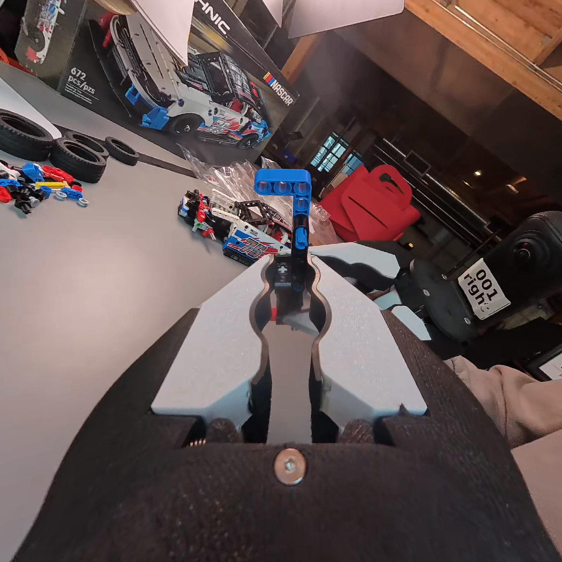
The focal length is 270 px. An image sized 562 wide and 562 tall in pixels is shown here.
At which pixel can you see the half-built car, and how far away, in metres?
[242, 231], 0.368 metres

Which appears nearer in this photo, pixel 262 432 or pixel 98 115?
pixel 262 432

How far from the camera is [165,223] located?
0.331 meters

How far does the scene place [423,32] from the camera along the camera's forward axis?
131.07 inches

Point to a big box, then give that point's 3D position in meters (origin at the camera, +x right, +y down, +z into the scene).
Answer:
[166, 79], at (-0.195, -0.347, 0.473)

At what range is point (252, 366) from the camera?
0.074m

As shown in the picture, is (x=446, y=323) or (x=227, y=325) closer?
(x=227, y=325)

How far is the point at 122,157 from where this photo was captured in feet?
1.233

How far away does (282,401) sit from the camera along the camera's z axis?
0.745ft

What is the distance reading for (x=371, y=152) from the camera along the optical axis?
4.938 meters

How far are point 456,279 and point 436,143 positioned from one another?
17.622ft

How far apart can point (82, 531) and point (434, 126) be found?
5268mm

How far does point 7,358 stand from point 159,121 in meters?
0.518

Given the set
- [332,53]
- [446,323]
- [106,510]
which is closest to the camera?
[106,510]

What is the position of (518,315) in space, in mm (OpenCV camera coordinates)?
(4238, 604, 4557)

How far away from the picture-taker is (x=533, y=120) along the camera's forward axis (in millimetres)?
2985

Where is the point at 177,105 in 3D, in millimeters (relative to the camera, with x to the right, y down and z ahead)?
(-191, -327, 512)

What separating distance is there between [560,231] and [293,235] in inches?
6.20

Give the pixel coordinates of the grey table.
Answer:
[76,293]

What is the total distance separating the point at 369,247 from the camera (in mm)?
199
